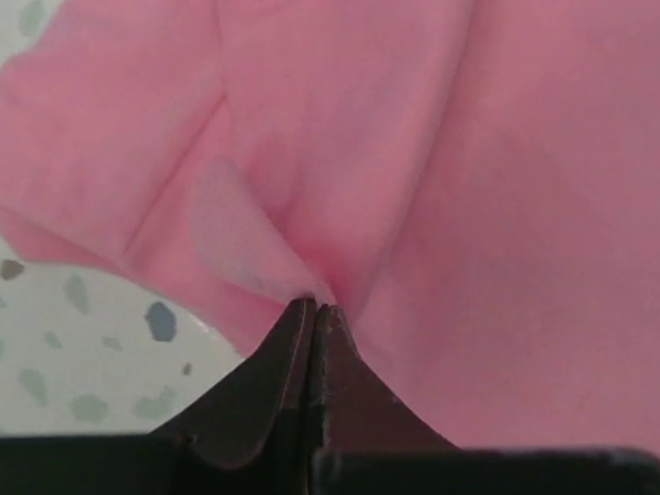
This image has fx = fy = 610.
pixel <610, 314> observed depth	0.21 metres
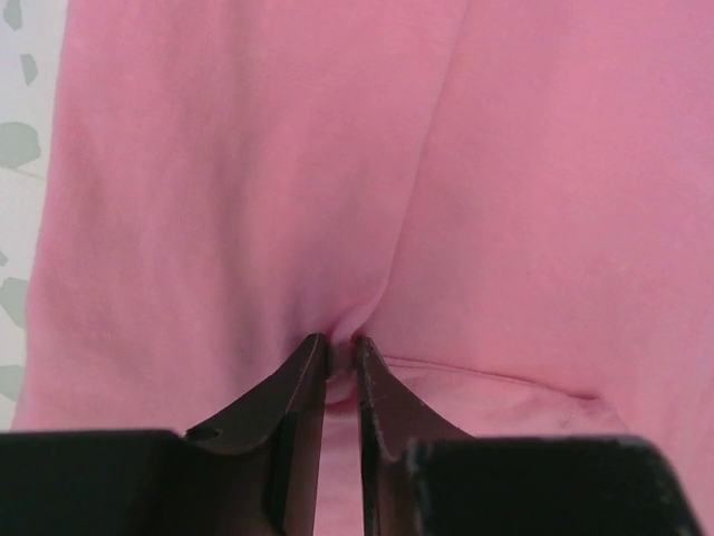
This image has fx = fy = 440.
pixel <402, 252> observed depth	0.14 metres
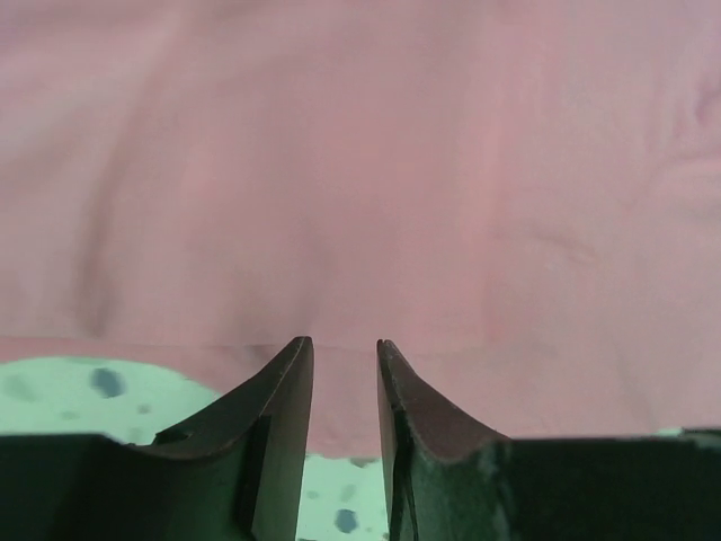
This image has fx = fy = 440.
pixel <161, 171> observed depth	0.19 metres
